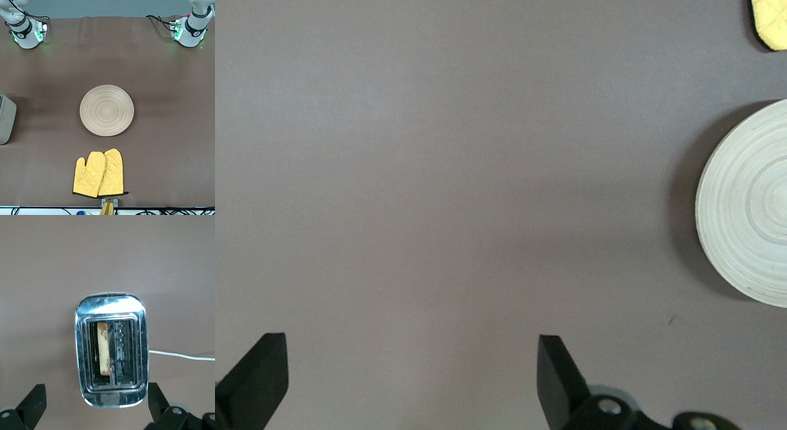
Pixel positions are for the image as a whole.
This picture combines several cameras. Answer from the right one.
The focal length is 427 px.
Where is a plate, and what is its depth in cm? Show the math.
Position in the image: (747, 206)
Edge pixels: (740, 122), (740, 291)
Apparent size = 291 - 122 = 169 px
Real size ≈ 24.5 cm
Distance = focal length * real size / apparent size = 427 * 24.5 / 169 = 61.9 cm
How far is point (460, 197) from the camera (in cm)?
64.7
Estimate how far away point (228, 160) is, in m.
0.656
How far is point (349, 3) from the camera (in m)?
0.611
